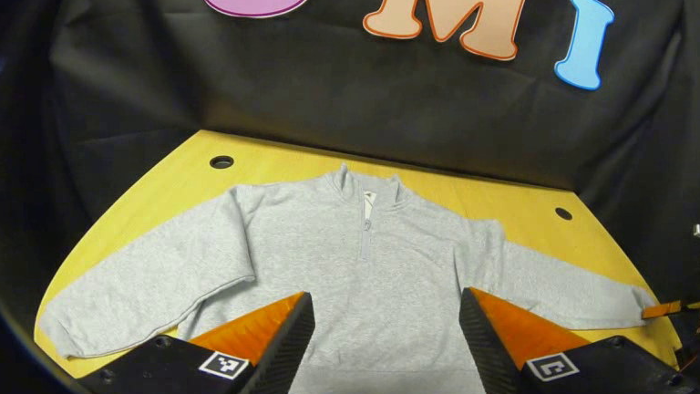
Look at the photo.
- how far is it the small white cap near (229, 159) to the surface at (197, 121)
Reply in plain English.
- The camera can't see the small white cap from here.
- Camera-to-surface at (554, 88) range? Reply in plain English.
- I'd say 507mm.
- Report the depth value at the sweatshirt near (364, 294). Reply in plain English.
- Its depth is about 388mm.
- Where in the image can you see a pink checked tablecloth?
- I'd need a view that shows the pink checked tablecloth, and this one doesn't.
